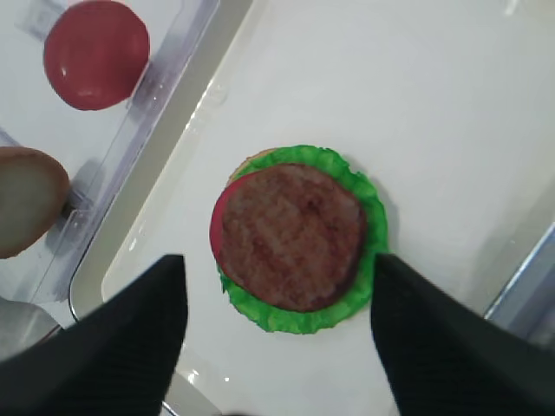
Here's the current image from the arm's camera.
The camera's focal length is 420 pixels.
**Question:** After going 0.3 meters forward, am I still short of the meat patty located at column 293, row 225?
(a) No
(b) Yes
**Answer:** (a)

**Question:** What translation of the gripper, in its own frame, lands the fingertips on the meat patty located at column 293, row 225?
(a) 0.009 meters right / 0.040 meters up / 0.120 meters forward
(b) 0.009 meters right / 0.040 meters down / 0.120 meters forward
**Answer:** (b)

